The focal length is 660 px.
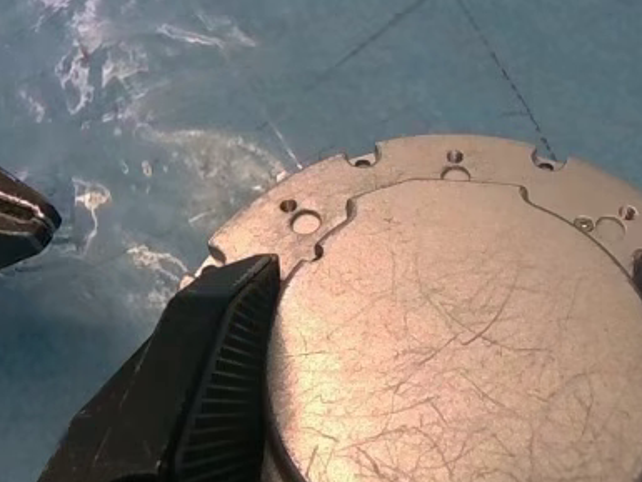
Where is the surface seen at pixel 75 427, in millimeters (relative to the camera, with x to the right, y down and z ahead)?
(-25, 19, 70)

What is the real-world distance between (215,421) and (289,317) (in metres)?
0.025

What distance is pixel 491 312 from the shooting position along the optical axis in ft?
0.304

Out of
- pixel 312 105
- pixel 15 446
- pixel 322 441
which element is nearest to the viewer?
pixel 322 441

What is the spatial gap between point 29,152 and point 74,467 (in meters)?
0.141

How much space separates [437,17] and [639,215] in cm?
10.6

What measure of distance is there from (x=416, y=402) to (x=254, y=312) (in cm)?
2.5

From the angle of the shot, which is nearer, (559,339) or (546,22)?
(559,339)

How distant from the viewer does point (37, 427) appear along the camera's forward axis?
0.487 ft

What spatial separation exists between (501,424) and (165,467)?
0.042 metres

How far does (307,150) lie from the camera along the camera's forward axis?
6.90 inches

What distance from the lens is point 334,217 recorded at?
0.114 meters

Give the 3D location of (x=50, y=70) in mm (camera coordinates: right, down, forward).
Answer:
(-80, -51, 201)

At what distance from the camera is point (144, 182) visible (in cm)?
18.0

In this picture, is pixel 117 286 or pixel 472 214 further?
pixel 117 286

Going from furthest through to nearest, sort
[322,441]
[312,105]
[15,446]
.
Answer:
[312,105]
[15,446]
[322,441]

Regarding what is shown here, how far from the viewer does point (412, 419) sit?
8.5cm

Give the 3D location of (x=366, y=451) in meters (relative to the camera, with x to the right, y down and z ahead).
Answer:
(0.006, 0.026, 0.084)

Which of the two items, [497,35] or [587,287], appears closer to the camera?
[587,287]

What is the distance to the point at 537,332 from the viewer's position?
0.090 meters

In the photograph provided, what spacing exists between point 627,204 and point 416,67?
89 mm

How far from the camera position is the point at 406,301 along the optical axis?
0.096 metres

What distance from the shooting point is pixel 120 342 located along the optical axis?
156 millimetres
